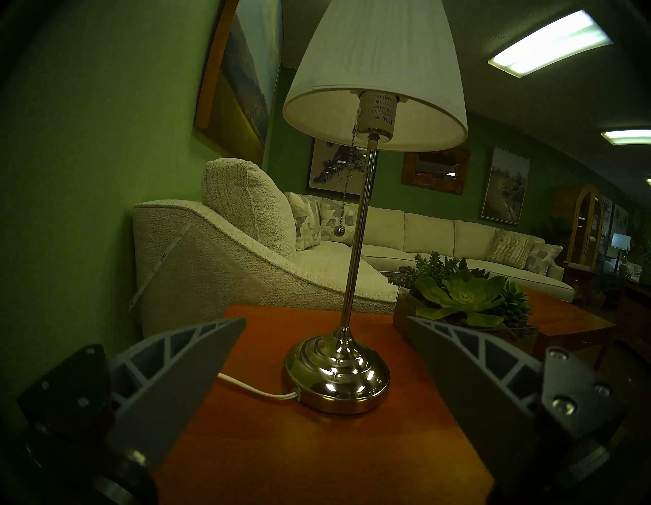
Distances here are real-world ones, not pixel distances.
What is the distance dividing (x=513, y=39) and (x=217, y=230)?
2593mm

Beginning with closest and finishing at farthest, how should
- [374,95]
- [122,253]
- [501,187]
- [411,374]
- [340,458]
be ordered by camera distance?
[340,458]
[374,95]
[411,374]
[122,253]
[501,187]

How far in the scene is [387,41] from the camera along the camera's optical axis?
0.200 m

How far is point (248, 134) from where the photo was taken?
1.415m

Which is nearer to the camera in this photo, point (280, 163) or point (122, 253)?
point (122, 253)

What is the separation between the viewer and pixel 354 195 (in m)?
2.897

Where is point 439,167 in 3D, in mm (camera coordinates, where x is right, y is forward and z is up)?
(1454, 3011, 1056)

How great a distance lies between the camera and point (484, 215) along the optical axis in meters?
3.208

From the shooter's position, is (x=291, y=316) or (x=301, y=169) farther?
(x=301, y=169)

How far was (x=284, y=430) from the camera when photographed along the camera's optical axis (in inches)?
9.58

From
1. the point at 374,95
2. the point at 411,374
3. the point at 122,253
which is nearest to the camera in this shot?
the point at 374,95

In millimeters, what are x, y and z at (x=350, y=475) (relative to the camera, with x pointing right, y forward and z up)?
(24, 200, -210)

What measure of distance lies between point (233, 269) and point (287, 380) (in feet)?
1.039

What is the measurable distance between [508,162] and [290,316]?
12.894 feet

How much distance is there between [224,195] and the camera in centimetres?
61.8

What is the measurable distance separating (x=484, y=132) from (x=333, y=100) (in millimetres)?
3666

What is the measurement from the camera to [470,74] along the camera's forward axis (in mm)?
2195

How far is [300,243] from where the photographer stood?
1.903 m

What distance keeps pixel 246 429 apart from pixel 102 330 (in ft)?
1.478

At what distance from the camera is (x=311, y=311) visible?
0.551 metres

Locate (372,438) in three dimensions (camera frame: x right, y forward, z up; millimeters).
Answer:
(53, 248, -206)

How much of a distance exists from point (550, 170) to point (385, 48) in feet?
15.376

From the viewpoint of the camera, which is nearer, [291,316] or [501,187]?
[291,316]
